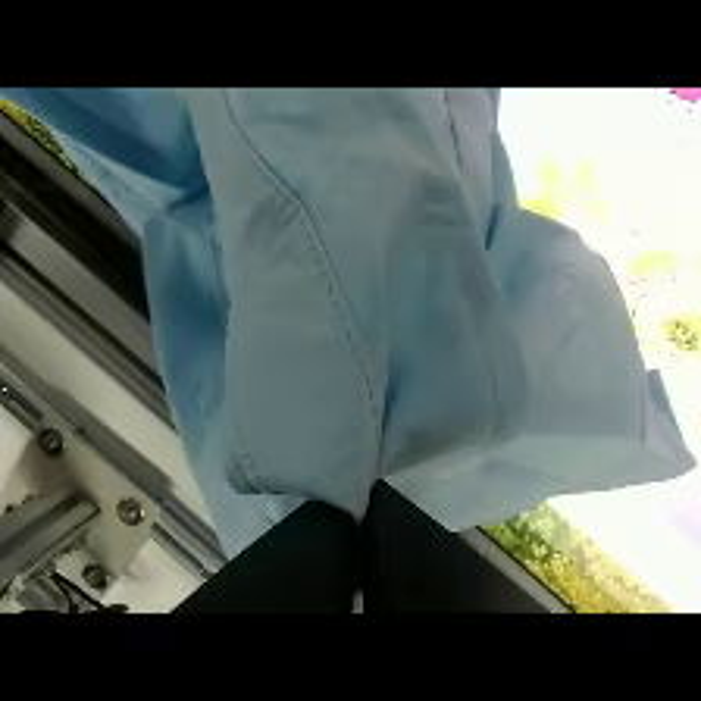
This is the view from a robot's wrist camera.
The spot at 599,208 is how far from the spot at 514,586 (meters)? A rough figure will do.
Approximately 0.30m.
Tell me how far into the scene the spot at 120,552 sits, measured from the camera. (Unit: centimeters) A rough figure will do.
That's 47cm.
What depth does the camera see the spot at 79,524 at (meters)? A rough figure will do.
Close to 0.45m.
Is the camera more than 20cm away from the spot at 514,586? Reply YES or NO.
NO
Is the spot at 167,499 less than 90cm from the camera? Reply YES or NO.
YES
